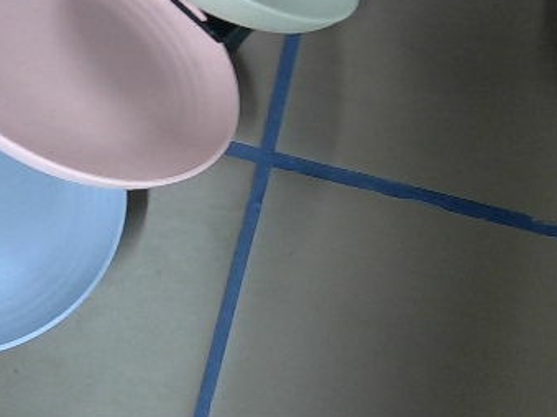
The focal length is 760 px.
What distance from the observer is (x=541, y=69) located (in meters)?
0.503

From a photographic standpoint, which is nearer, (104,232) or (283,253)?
(104,232)

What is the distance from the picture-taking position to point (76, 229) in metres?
0.461

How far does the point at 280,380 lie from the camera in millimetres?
522

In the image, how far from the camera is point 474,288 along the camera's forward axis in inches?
20.48

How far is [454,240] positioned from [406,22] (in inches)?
5.74

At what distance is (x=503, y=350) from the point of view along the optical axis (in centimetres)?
52.7

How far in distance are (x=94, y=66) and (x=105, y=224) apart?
0.096m

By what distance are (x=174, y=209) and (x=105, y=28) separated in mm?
128

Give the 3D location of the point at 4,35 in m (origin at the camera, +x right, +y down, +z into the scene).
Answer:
(-0.147, -0.093, 0.395)

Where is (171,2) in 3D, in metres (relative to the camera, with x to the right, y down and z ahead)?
(-0.062, -0.120, 0.437)

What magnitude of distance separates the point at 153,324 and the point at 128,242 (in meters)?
0.058

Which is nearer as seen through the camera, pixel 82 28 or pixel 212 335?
pixel 82 28

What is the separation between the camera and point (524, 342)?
527mm

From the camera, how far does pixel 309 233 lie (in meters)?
0.510

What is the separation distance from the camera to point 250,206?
506mm

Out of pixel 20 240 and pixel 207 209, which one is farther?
pixel 207 209

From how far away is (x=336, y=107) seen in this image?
1.643 ft

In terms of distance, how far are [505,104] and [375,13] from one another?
10.2 cm

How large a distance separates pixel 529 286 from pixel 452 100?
0.133m

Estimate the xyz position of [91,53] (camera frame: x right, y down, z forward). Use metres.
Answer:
(-0.109, -0.090, 0.433)
